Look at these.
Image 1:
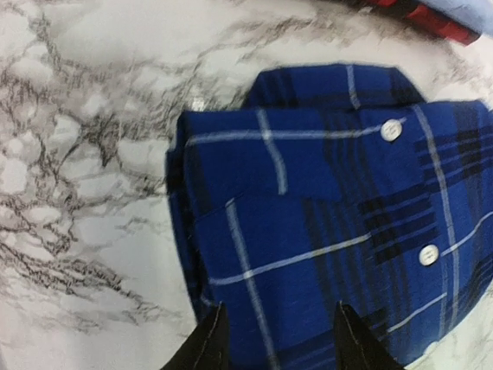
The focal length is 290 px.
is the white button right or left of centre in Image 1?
Right
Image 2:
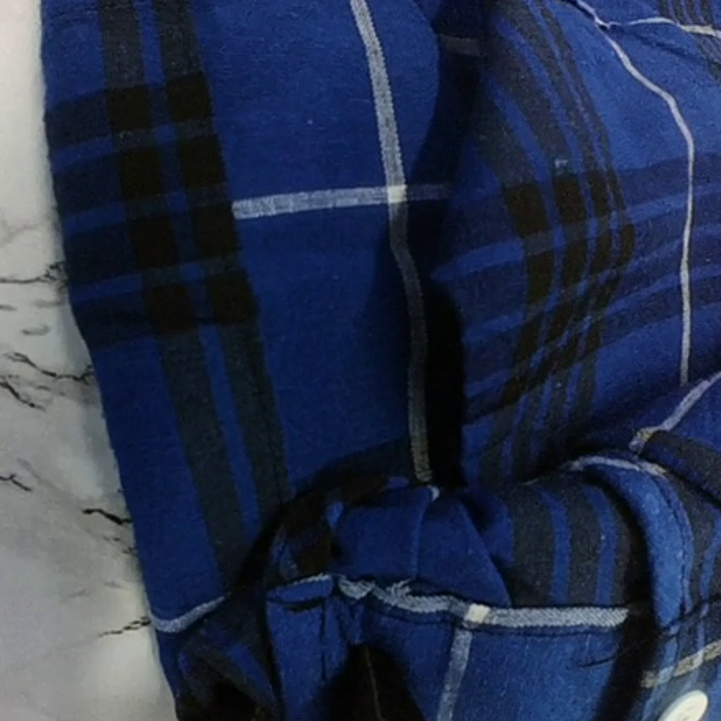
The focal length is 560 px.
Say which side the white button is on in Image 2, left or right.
Right
